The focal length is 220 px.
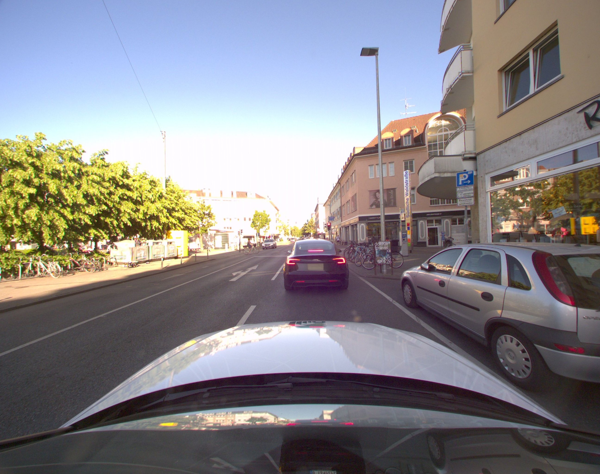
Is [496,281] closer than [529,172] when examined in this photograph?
Yes

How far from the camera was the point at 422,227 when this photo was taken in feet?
81.4

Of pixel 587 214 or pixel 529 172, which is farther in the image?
pixel 529 172

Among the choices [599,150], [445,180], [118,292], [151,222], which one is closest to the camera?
[599,150]

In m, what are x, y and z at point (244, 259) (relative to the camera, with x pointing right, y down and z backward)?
(-4.61, 1.81, -17.36)

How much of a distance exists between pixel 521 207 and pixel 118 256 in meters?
20.8

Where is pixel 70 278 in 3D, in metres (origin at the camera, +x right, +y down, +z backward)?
(-10.51, 1.90, -10.07)

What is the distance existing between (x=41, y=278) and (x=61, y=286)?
3339mm

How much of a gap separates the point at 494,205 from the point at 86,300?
1351 centimetres

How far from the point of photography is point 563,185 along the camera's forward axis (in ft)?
39.6

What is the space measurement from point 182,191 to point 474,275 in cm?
2471

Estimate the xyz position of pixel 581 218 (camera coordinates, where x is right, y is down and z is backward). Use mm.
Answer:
(6958, -421, -5641)

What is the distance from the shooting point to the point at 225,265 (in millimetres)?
13733

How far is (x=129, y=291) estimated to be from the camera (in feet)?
24.2

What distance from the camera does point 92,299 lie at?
6.52m

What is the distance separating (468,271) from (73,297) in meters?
10.2

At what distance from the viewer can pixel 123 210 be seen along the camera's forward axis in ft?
46.1

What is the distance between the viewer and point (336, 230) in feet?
153

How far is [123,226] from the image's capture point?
1518cm

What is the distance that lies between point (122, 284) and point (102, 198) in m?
6.98

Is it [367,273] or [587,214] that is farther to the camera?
[367,273]

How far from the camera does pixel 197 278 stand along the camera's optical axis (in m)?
9.16

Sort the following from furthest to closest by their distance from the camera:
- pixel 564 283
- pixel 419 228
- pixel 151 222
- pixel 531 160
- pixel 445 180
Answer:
pixel 419 228 → pixel 151 222 → pixel 445 180 → pixel 531 160 → pixel 564 283
